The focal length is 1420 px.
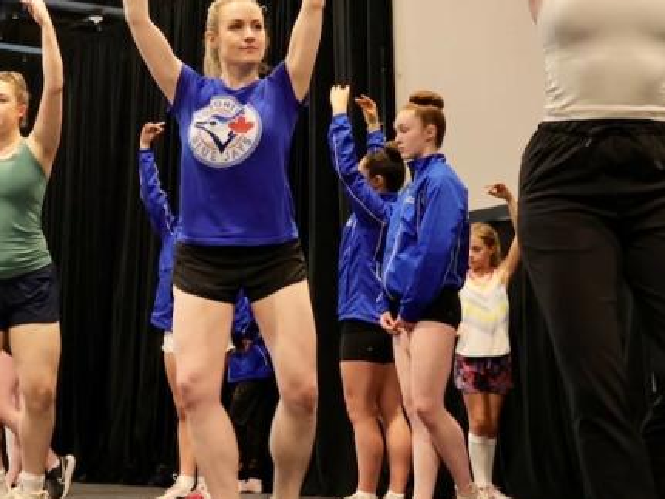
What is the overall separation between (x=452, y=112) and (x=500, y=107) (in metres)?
0.31

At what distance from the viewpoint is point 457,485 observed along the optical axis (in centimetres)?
499

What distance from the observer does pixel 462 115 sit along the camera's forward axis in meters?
6.33

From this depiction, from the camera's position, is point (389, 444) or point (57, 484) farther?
point (57, 484)

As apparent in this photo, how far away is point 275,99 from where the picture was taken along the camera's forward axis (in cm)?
365

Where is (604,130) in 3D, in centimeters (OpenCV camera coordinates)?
(46, -20, 247)

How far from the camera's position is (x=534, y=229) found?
8.24 feet

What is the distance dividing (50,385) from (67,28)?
1106 cm

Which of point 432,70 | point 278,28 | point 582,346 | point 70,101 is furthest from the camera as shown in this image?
point 70,101

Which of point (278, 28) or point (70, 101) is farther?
point (70, 101)

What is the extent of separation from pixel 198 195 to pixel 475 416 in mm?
2955

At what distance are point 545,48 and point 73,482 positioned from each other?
23.7 ft

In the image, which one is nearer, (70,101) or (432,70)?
(432,70)

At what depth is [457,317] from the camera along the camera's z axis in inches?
187

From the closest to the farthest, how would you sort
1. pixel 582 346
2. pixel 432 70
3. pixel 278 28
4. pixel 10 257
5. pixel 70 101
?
pixel 582 346
pixel 10 257
pixel 432 70
pixel 278 28
pixel 70 101

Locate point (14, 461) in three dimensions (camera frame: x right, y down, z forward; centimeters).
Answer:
(-157, 105, 698)

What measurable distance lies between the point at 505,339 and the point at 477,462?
55cm

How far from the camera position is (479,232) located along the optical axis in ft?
20.8

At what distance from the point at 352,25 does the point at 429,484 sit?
2825mm

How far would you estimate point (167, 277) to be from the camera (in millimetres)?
6950

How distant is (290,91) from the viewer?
369cm

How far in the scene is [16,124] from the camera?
4759 mm

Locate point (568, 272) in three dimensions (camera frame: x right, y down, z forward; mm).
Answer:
(398, 38, 2457)
